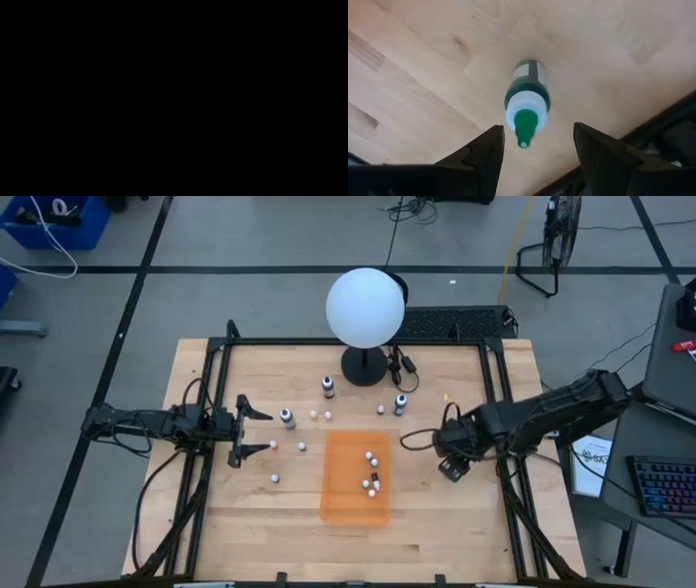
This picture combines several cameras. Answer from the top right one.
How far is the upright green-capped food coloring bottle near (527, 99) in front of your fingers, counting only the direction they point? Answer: 1.0 inches.
